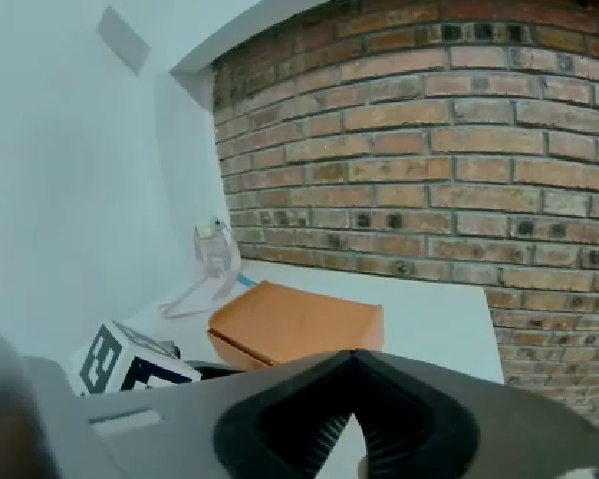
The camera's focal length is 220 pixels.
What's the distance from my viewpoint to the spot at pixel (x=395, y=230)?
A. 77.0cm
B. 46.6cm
B
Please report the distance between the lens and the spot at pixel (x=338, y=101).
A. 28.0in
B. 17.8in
B
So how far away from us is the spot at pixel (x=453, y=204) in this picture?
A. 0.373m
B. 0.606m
A
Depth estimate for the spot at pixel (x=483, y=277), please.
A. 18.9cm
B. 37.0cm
B
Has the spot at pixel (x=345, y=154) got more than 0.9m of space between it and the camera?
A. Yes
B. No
B
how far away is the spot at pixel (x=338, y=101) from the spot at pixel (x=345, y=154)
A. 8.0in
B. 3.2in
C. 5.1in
C
